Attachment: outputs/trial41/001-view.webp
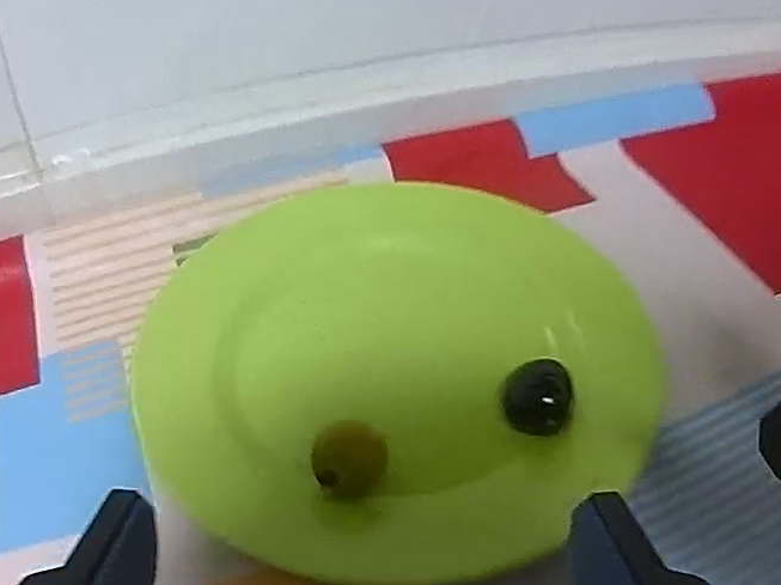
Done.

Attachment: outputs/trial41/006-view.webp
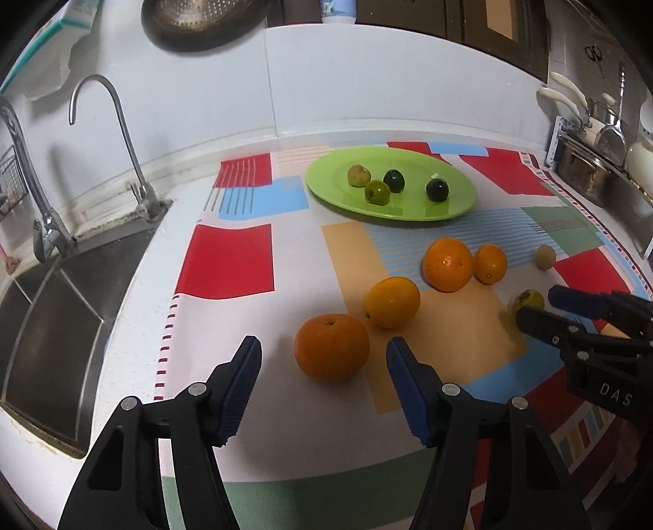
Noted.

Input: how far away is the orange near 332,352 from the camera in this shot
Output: approx. 12.0 cm
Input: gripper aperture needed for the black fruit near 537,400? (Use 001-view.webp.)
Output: approx. 2.8 cm
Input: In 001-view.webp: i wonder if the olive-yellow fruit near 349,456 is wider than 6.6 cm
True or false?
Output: false
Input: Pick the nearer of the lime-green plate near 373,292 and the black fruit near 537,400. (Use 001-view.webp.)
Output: the black fruit
